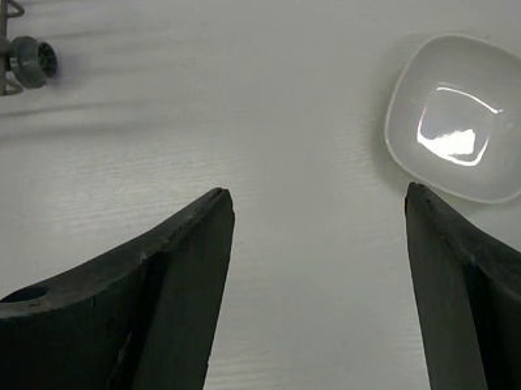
Question: Find the depth of the white bowl at (472, 108). (Unit: meters)
Answer: About 0.375 m

Question: Distance of the small wheel at (34, 63) from the lens (meters)?
Answer: About 0.337 m

Question: Width of the small wheel at (34, 63) greater than 0.07 m?
Answer: No

